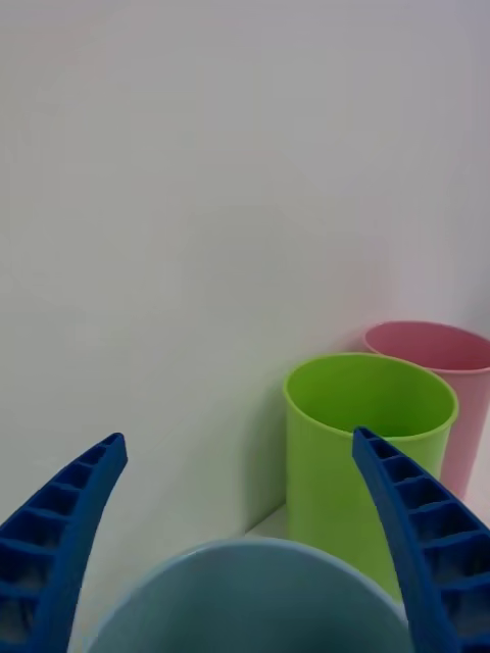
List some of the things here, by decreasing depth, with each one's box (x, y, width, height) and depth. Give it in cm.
pink cup: [363, 321, 127, 177]; 53.9 cm
green cup: [284, 353, 174, 245]; 37.1 cm
light blue cup: [90, 539, 323, 114]; 24.0 cm

